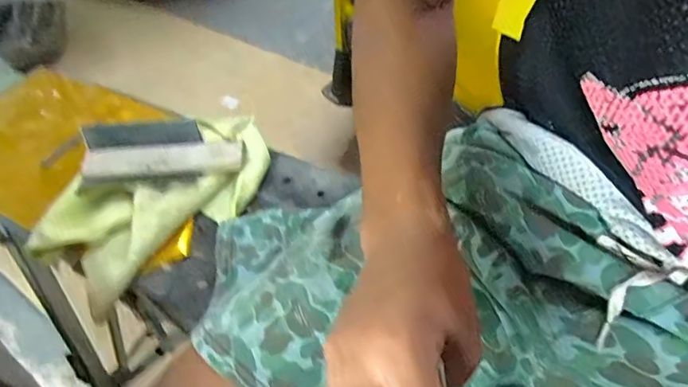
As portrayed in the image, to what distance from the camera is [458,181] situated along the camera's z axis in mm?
412

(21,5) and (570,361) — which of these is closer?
(570,361)

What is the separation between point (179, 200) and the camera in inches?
23.55

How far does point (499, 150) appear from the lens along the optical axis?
41.5 cm

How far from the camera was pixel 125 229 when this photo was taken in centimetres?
59.4

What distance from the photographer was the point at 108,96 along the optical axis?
0.754 metres

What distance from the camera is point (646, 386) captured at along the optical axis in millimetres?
329

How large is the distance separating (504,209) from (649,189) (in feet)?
0.372

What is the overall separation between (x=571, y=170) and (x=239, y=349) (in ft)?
0.925

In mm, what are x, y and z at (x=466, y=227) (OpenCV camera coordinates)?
(96, 26, 396)

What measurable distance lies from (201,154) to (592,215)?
1.492ft

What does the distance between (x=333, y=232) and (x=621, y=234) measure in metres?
0.220

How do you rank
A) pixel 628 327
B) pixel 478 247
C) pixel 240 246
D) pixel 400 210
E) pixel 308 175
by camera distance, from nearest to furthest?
pixel 400 210
pixel 628 327
pixel 478 247
pixel 240 246
pixel 308 175

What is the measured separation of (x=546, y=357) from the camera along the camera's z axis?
364 mm

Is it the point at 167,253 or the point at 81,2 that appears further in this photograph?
the point at 81,2

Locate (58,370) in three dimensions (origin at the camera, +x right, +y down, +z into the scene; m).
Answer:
(-0.670, 0.416, 1.190)

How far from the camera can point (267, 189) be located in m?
0.638

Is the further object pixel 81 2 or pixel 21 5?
pixel 81 2

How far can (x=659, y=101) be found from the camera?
23.6 cm

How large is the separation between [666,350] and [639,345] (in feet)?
0.050

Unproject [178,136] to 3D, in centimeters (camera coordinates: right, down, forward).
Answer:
(-20.9, -7.2, 64.1)

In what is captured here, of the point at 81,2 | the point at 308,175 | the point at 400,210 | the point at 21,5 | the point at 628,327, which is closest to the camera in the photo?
the point at 400,210

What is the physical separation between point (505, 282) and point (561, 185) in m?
0.082
